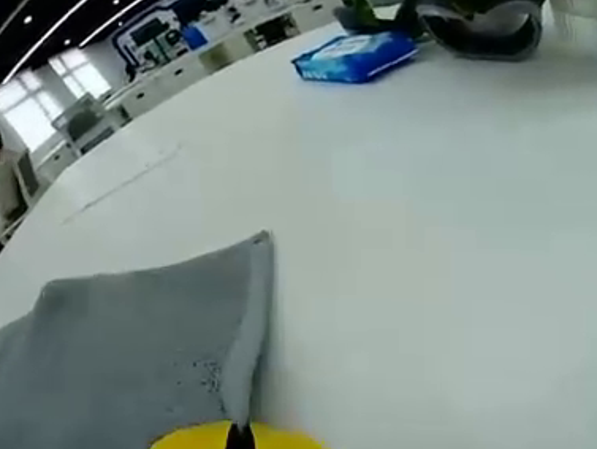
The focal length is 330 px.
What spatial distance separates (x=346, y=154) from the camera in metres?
0.283

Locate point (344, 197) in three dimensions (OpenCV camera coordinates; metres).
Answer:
(0.033, -0.020, 0.240)

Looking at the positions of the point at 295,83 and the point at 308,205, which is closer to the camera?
the point at 308,205

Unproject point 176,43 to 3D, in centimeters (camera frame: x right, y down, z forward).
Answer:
(-177.3, -295.4, 452.3)

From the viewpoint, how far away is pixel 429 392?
12.0cm

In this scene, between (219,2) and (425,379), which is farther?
(219,2)

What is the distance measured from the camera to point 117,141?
878mm

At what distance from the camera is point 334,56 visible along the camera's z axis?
1.390ft

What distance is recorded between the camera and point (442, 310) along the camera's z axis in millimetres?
147

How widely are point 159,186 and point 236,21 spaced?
3.010 metres

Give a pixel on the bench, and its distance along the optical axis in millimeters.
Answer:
[474,241], 168 millimeters

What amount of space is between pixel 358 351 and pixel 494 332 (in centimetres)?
6.6

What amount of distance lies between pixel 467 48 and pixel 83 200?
707 mm

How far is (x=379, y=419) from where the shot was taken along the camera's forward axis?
0.392ft

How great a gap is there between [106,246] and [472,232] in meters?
0.372

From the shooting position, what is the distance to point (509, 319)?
0.128m

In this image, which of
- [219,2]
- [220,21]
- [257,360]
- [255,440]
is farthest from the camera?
[219,2]

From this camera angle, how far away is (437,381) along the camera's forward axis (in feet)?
0.402
